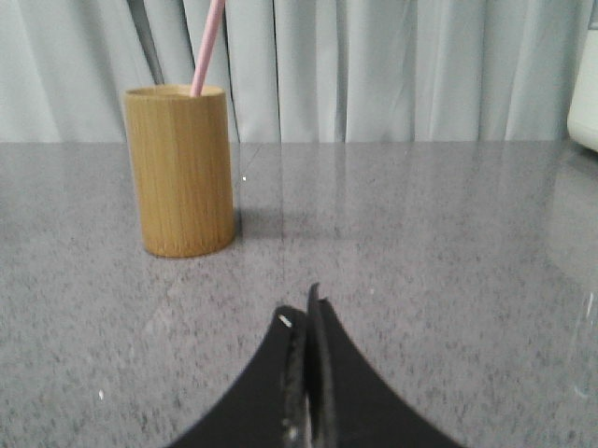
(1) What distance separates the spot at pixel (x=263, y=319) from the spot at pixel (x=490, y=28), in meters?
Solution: About 0.590 m apart.
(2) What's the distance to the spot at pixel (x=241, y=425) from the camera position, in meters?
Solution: Around 0.066 m.
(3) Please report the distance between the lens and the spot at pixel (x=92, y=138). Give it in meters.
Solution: It's 0.795 m away.
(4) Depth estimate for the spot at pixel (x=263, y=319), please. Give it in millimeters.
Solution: I'd estimate 300 mm.
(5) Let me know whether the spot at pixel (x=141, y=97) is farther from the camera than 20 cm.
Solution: yes
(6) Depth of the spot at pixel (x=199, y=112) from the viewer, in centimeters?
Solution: Somewhere near 34.7 cm.
